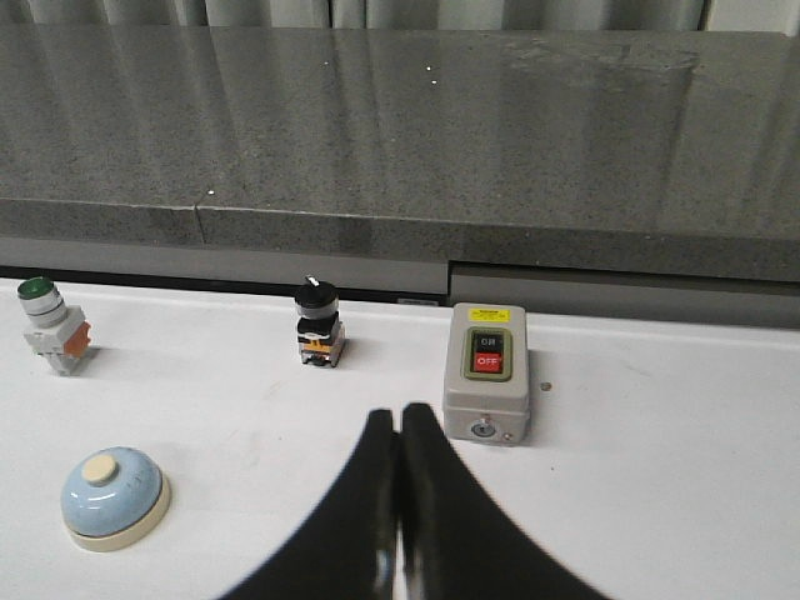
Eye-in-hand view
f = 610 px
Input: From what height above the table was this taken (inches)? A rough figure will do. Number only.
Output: 14
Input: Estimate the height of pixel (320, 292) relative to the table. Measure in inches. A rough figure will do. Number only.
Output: 3
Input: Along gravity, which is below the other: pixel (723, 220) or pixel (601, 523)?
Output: pixel (601, 523)
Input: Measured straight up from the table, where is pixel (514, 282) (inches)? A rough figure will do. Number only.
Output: 1
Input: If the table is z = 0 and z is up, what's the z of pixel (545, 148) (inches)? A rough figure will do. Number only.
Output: 4
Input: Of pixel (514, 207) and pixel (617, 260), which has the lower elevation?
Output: pixel (617, 260)
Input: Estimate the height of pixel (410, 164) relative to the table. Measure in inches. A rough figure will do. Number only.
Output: 4
